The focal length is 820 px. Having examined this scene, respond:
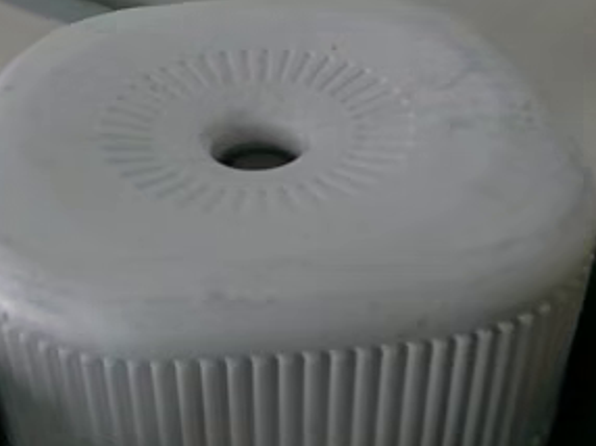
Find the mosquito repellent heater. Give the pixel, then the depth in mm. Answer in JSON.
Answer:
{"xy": [263, 280], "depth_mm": 62}

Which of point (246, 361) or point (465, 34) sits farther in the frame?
point (465, 34)

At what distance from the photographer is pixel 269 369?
0.06 meters

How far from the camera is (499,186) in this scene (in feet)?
0.23

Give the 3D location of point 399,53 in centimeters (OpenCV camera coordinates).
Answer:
(1.1, -1.9, 9.1)

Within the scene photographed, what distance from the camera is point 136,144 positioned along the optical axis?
0.252 feet

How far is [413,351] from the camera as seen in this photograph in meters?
0.06

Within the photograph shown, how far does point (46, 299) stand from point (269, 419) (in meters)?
0.02

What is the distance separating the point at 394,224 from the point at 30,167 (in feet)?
0.11

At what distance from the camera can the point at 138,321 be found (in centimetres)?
6.0

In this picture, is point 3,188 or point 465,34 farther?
point 465,34

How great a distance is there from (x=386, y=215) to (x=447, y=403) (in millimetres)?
15

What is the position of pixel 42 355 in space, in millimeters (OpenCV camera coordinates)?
(-20, 10, 63)

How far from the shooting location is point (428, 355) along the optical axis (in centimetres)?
6.5

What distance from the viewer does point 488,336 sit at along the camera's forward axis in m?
0.07

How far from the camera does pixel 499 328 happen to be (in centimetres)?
6.6

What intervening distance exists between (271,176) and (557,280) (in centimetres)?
2.5
